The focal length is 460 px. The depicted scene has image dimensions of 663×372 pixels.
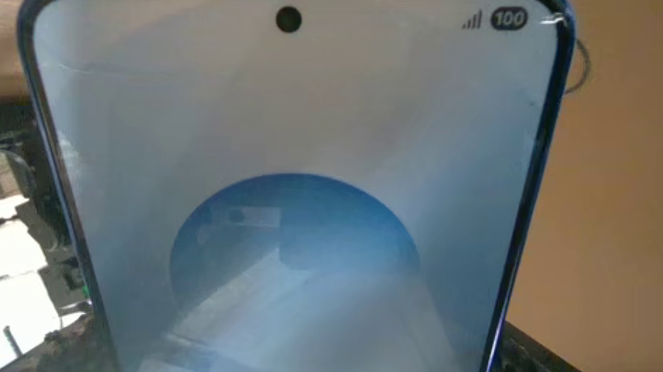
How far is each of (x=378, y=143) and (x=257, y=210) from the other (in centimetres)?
2.2

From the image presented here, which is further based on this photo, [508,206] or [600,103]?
[600,103]

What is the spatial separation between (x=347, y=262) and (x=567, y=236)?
2.832 ft

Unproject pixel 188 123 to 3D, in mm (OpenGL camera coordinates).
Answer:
(-21, 9, -66)

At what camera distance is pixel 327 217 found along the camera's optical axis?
0.073 m

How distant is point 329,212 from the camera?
0.073m

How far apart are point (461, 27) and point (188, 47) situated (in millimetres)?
37

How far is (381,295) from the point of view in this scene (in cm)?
8.0

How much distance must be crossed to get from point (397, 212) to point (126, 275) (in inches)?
1.85

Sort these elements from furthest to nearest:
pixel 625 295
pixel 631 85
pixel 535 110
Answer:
pixel 625 295, pixel 631 85, pixel 535 110

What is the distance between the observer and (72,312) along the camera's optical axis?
436mm

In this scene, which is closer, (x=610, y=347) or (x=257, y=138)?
(x=257, y=138)

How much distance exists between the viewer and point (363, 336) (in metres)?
0.083

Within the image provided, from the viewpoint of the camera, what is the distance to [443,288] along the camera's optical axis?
7.9 cm

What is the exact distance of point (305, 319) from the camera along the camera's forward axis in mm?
82

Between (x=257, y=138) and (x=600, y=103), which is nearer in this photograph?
(x=257, y=138)

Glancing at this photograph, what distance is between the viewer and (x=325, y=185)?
0.071 metres

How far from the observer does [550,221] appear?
0.831 metres

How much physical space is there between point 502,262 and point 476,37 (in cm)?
3.7

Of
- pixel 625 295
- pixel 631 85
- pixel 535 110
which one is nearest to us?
pixel 535 110

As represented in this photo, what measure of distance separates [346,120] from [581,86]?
84.9cm

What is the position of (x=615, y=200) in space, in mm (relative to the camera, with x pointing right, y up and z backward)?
(487, -25, -808)

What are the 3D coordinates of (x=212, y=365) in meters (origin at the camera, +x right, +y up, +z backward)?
(-0.023, -0.034, -0.086)
